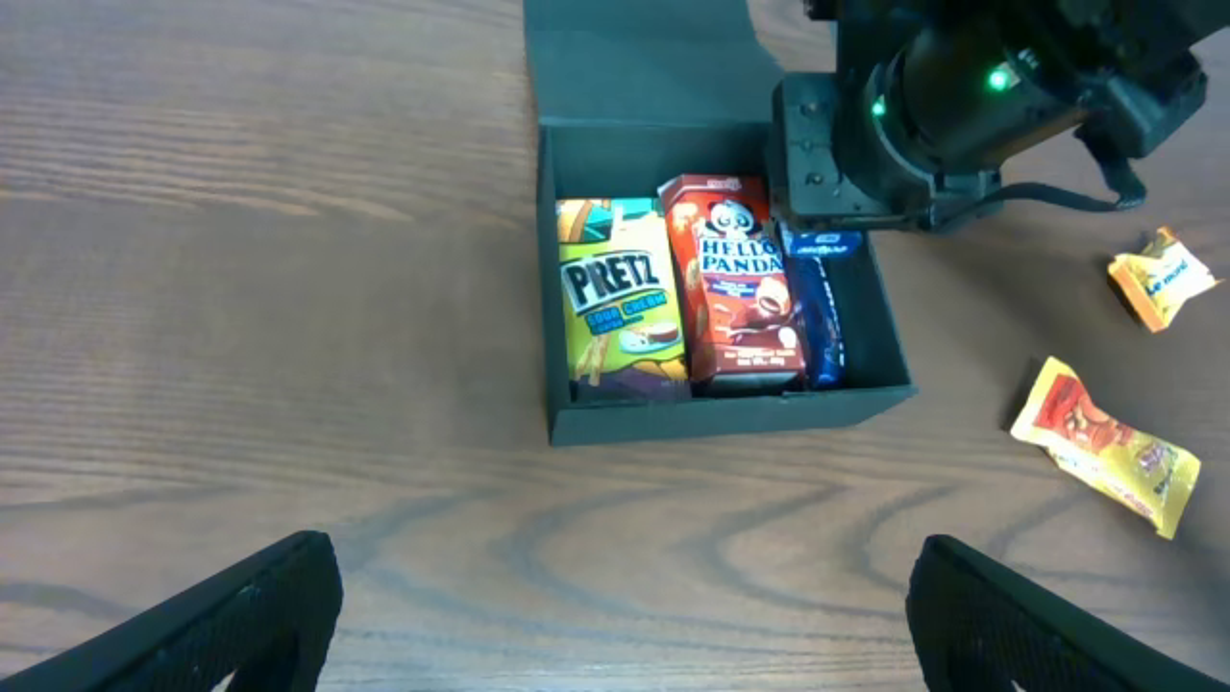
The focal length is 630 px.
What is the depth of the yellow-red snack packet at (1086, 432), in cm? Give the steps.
Actual span ≈ 12.3 cm
Endpoints: (1028, 393), (1186, 499)
Span in pixels = √((1186 - 1028)² + (499 - 393)²) = 190 px
Depth = focal length · actual span / span in pixels = 630 · 12.3 / 190 = 40.8 cm
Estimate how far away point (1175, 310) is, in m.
0.471
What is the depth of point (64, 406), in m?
0.349
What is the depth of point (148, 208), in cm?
40.1
